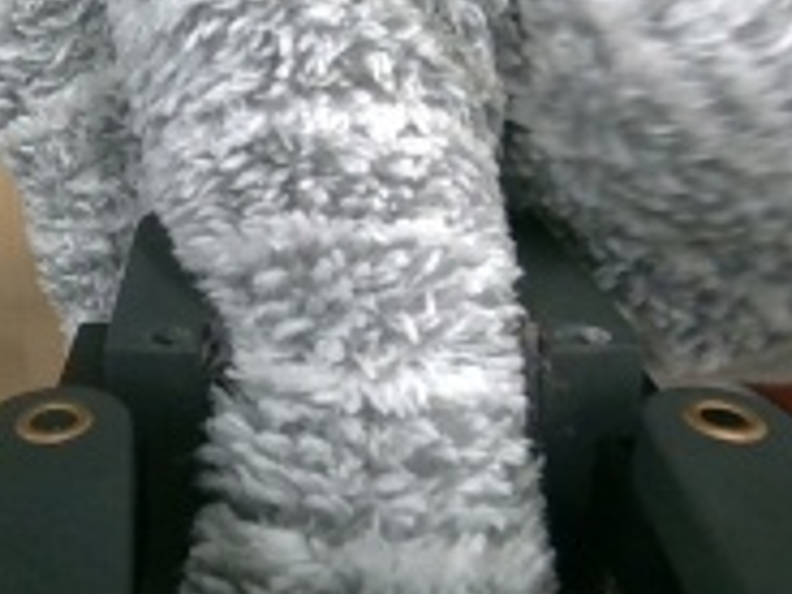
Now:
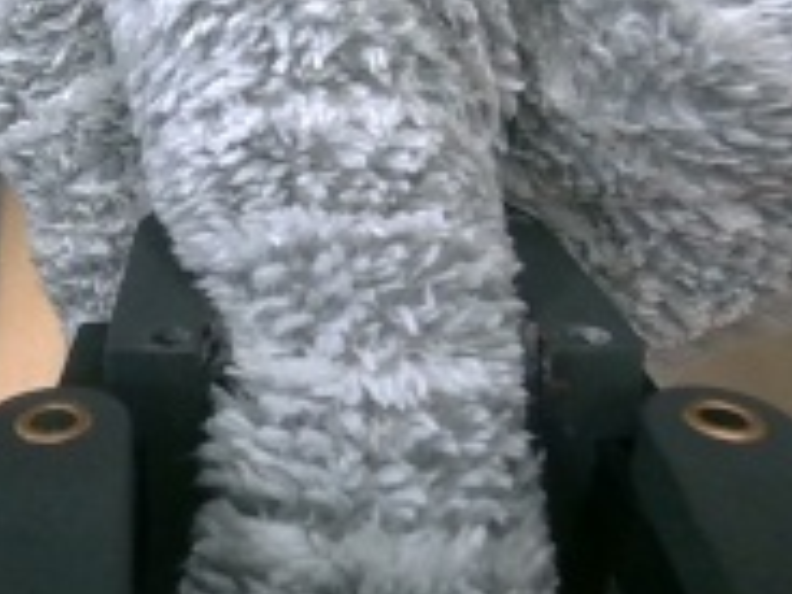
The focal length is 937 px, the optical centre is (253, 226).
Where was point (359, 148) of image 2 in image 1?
moved
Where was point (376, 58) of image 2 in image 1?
moved
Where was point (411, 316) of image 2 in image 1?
moved
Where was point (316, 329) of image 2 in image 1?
moved
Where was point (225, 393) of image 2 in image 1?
moved
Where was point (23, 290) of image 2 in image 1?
out of view
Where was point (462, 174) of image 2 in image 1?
moved
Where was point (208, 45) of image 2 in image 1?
moved
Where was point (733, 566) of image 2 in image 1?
on the gripper
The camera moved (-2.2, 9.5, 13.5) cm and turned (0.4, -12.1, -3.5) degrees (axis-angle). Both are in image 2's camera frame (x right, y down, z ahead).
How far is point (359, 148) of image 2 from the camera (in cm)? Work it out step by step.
In image 1: it moved, so can't triangulate
Depth by eye ~ 8.3 cm
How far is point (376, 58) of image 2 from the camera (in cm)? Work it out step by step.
In image 1: it moved, so can't triangulate
Depth by eye ~ 8.4 cm
